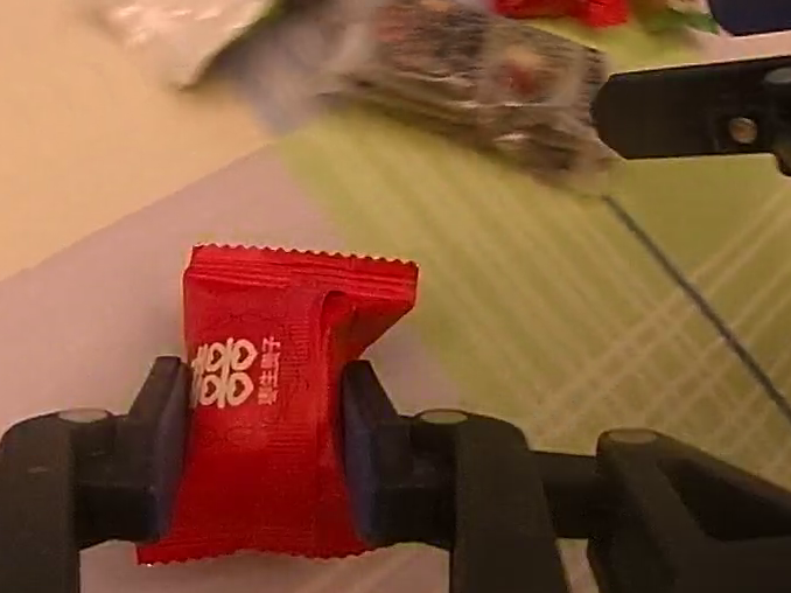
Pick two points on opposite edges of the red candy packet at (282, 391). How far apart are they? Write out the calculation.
Physical span ~ 5.4 cm
Edge pixels: (256, 553), (305, 251)
Apparent span = sqrt((305 - 256)**2 + (553 - 251)**2) = 306 px
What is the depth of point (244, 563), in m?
0.166
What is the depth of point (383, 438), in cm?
10.8
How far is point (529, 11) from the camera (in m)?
0.268
